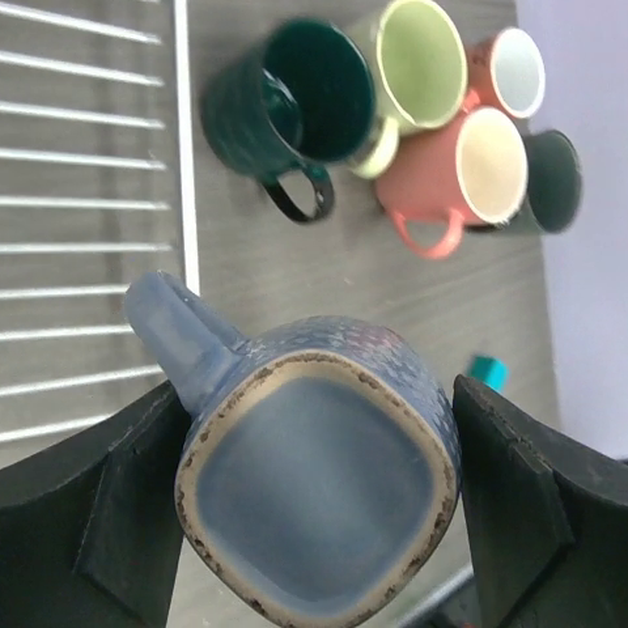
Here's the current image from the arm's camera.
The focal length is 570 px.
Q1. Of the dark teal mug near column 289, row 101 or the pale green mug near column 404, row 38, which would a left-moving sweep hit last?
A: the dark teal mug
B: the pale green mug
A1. A

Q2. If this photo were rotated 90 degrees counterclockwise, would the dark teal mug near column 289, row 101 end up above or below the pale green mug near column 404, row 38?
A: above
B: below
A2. B

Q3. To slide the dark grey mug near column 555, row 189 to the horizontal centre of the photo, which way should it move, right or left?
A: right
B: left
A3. B

